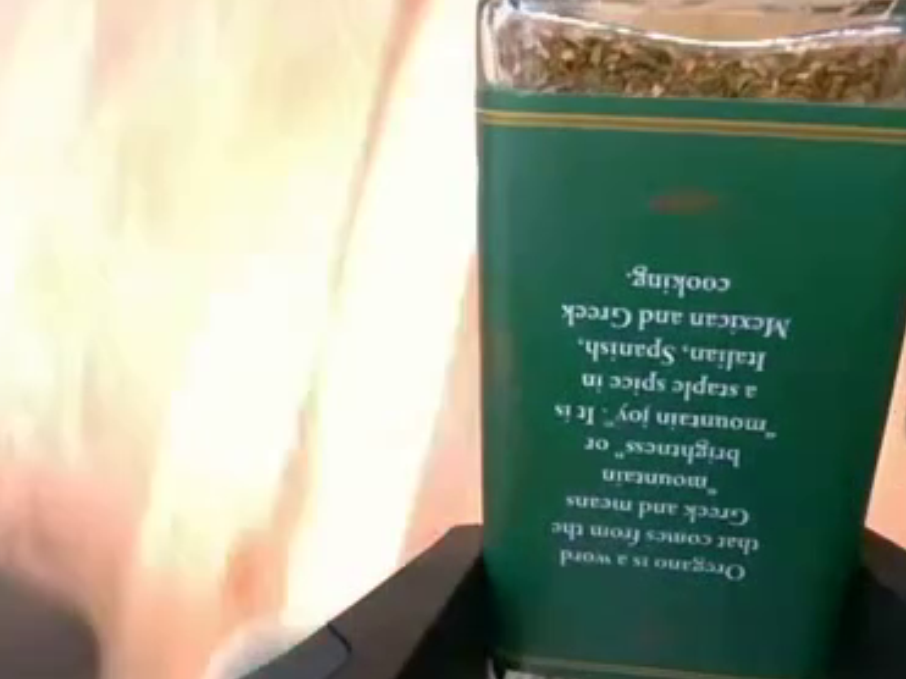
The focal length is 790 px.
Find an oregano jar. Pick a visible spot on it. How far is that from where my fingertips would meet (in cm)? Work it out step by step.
Where the fingertips would meet: at (641, 566), depth ≈ 11.0 cm
Oregano jar: at (709, 370), depth ≈ 7.4 cm
Ahead = object depth − fingertip depth = 7.4 − 11.0 = -3.6 cm
Right of the fingertips ≈ 0.3 cm
Down from the fingertips ≈ -2.5 cm
Straight-line distance = √(ahead² + right² + down²) = √((-3.6)² + 0.3² + (-2.5)²) = 4.4 cm
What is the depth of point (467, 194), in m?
0.29
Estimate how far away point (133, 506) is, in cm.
28.2
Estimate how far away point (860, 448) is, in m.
0.08
